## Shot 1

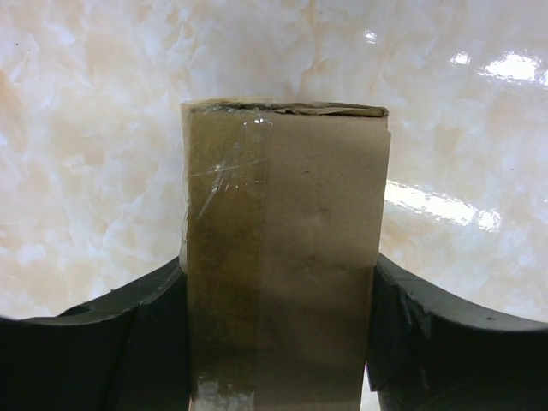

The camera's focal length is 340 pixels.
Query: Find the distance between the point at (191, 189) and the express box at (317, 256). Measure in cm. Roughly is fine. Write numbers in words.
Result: Four centimetres
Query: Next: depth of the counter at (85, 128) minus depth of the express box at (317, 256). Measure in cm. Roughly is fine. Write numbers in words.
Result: Eleven centimetres
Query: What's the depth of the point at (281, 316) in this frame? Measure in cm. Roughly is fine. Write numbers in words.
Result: Eleven centimetres
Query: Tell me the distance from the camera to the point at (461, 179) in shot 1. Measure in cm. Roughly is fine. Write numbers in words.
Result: Nineteen centimetres
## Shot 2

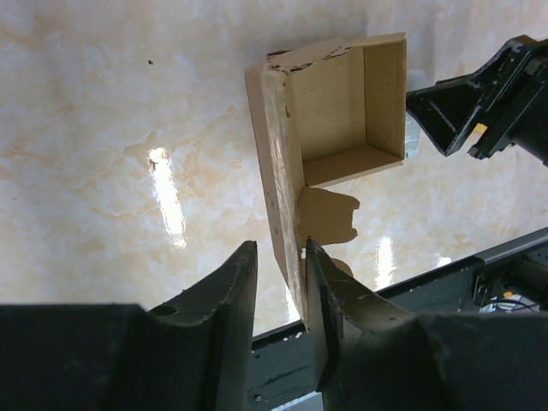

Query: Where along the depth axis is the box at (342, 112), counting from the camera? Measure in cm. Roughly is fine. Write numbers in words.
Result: Thirty-three centimetres
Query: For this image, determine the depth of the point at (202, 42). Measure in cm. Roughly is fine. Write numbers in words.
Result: Twenty-seven centimetres
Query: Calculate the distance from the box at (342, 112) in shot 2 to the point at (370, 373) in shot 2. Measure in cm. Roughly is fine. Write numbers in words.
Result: Thirty-one centimetres
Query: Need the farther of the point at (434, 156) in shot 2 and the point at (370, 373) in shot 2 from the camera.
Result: The point at (434, 156) in shot 2
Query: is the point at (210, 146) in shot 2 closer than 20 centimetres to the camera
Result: No
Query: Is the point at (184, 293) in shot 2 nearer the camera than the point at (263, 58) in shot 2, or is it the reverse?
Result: The point at (184, 293) in shot 2
